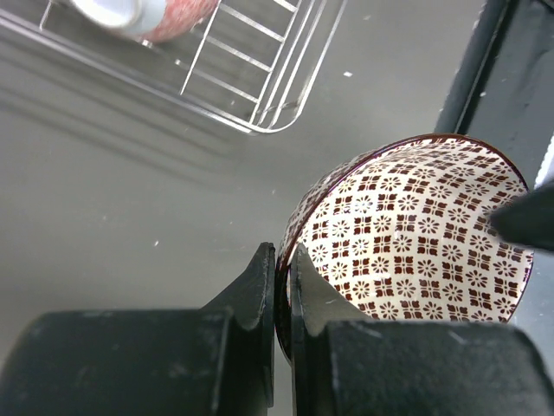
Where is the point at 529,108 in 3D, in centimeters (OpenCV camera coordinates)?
(30.1, -12.1, 40.5)

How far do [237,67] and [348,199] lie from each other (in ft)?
0.675

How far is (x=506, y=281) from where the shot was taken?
158 millimetres

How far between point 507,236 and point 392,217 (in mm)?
60

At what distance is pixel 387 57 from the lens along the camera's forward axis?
1.166ft

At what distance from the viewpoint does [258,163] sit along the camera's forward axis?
32.7cm

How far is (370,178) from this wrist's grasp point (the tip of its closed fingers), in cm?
5.8

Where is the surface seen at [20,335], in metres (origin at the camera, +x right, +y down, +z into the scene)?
(-0.222, 0.108, 0.284)

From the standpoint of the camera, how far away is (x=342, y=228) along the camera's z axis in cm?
17.5

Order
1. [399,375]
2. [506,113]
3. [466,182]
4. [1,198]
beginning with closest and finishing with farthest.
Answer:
[399,375], [466,182], [1,198], [506,113]

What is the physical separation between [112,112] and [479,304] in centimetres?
30.2

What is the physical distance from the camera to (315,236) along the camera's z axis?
0.547 feet

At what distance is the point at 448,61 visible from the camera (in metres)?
0.376

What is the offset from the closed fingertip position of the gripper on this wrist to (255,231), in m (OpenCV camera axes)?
(-0.026, 0.004, 0.183)

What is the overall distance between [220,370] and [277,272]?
8.1cm

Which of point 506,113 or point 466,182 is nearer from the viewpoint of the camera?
point 466,182

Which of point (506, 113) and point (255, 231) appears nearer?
point (255, 231)

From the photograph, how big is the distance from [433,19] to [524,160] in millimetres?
203

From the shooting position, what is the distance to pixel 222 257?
326mm

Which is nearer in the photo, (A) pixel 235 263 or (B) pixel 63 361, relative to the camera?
(B) pixel 63 361

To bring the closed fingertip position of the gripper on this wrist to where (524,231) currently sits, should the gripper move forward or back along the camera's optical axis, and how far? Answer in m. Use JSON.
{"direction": "back", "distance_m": 0.030}

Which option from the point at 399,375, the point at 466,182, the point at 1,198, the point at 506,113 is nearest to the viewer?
the point at 399,375

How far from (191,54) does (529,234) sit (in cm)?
28.9

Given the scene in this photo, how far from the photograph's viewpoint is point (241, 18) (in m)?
0.311

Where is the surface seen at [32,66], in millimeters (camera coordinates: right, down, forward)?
(-202, -115, 271)

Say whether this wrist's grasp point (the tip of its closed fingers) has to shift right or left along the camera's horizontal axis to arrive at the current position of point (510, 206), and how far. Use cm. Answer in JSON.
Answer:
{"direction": "right", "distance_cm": 8.5}

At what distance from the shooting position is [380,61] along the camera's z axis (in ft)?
1.160
